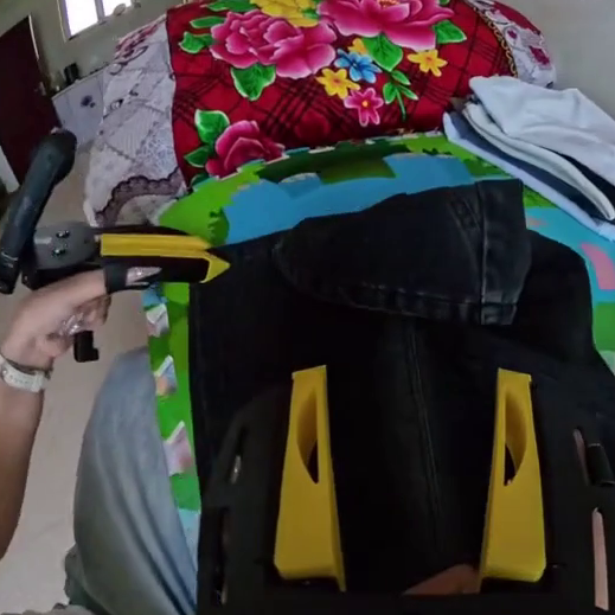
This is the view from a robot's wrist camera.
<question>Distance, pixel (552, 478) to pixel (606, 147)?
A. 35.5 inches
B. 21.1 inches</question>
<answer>B</answer>
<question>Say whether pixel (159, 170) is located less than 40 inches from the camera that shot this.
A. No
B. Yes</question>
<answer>B</answer>
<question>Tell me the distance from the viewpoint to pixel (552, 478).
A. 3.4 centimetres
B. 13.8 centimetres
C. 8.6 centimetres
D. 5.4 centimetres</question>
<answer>D</answer>
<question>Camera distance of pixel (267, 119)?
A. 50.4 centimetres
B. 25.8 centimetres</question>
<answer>A</answer>
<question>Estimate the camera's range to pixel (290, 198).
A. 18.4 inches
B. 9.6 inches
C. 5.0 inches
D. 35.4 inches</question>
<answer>A</answer>
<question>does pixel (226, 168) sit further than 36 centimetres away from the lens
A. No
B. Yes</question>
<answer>B</answer>
